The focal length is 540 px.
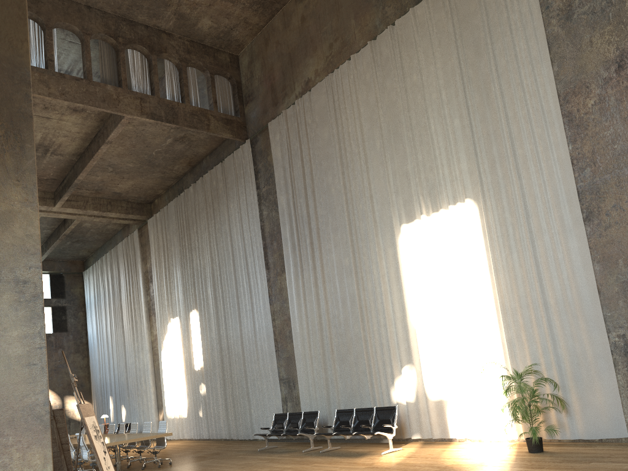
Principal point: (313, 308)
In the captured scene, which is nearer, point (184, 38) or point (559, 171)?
point (559, 171)

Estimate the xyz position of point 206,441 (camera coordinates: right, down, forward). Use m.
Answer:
(-3.57, 4.44, 17.99)

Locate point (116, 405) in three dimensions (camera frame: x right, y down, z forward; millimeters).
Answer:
(-8980, 4418, 24471)

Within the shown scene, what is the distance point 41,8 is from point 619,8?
1236 centimetres

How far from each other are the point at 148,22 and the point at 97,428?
501 inches

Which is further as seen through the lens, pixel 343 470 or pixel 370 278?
pixel 370 278

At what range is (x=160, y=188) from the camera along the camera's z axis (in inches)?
797

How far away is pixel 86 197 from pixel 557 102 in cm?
1688

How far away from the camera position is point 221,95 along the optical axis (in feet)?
53.0

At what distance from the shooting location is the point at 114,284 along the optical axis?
24502mm

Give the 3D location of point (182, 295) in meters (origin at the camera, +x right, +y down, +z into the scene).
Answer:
(-4.68, -0.47, 19.17)

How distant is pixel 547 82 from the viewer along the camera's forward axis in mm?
8772

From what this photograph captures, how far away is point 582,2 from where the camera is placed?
847 centimetres

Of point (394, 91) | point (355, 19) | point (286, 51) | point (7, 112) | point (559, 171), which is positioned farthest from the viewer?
point (286, 51)

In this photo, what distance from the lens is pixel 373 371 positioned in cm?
1182

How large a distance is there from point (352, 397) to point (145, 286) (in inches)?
506

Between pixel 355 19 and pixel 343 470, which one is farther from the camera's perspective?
pixel 355 19

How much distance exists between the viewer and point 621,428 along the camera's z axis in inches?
313

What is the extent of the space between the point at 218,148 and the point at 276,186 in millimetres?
3931

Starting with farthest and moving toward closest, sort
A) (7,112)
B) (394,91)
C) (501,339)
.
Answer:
1. (394,91)
2. (501,339)
3. (7,112)

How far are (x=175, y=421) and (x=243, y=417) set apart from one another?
458 cm

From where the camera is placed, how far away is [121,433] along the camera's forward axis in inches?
572

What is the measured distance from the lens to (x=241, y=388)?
16.1m
